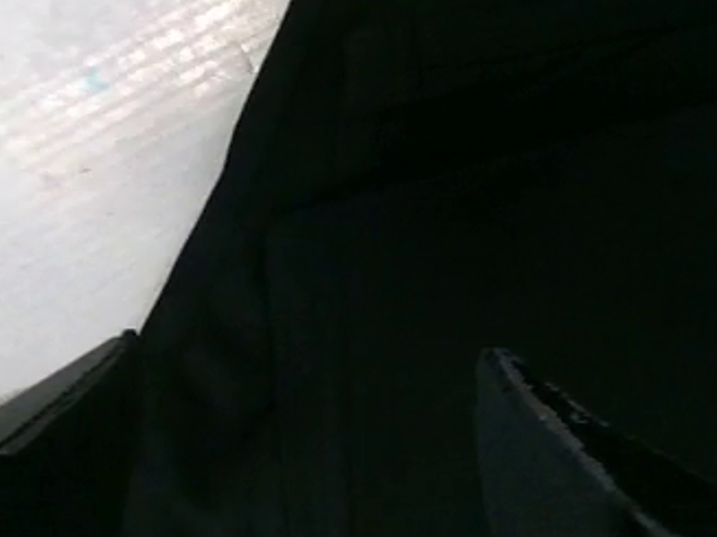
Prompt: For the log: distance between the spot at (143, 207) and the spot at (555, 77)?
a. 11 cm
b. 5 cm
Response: a.

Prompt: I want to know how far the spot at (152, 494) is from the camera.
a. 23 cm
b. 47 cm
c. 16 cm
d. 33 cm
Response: a.

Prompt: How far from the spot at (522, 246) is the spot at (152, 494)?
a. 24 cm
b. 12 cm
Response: b.

